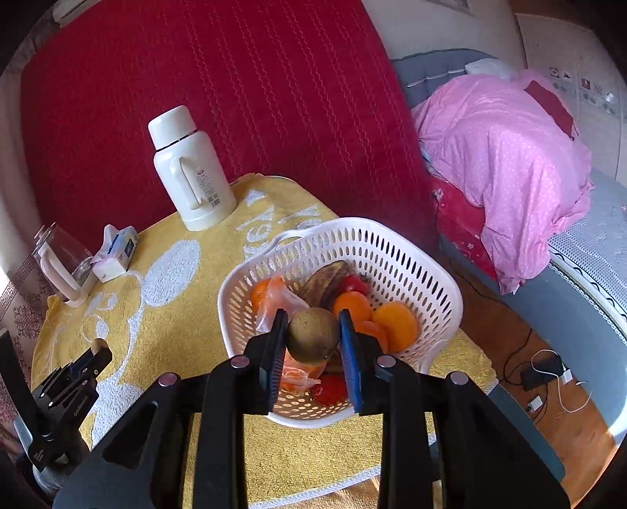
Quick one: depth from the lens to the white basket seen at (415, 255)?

0.19 metres

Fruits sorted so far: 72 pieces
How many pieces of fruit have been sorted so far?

72 pieces of fruit have been sorted so far.

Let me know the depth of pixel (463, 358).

0.17 metres

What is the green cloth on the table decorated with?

The cloth on the table is yellow, not green, and it has white designs on it.

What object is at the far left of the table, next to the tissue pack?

A clear pitcher

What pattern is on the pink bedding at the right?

White polka dots

